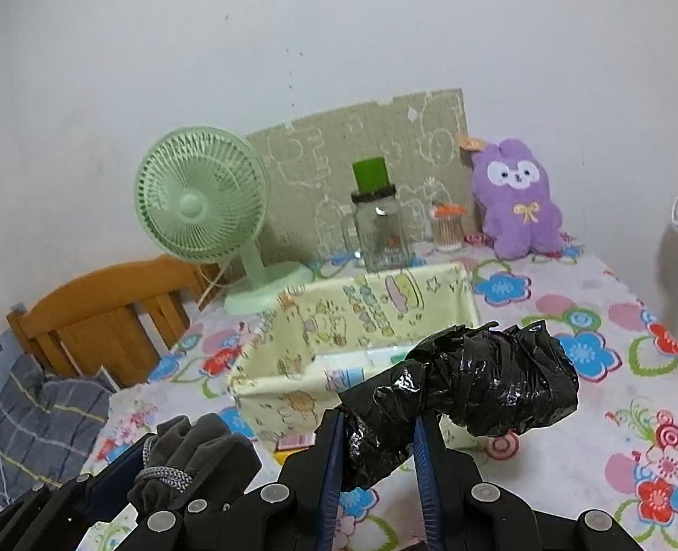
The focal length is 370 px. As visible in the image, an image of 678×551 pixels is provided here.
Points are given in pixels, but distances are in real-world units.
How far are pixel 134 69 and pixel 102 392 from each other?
32.12 inches

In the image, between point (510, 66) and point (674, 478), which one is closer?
point (674, 478)

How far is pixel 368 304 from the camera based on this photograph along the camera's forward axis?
38.1 centimetres

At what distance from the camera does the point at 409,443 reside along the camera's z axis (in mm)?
110

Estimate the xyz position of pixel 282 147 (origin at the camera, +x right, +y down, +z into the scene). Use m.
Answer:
(-0.111, -0.246, 0.678)

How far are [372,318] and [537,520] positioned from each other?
32.7 cm

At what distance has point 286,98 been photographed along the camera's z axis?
2.087 ft

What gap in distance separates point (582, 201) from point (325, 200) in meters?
0.513

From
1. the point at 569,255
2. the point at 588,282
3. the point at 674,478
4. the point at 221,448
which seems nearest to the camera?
the point at 221,448

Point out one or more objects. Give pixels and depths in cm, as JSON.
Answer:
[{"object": "crumpled black plastic bag", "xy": [478, 386], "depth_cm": 10.9}]

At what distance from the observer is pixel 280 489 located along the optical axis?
0.240ft

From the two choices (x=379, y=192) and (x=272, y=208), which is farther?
(x=272, y=208)

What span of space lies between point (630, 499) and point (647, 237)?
2.301ft

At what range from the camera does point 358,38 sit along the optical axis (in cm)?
57.1

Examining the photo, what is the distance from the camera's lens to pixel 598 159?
1.898 ft

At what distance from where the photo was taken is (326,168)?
2.246 ft

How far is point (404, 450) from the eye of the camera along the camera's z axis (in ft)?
0.364

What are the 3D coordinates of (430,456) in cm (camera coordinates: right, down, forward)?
(2.3, 4.7, 8.6)
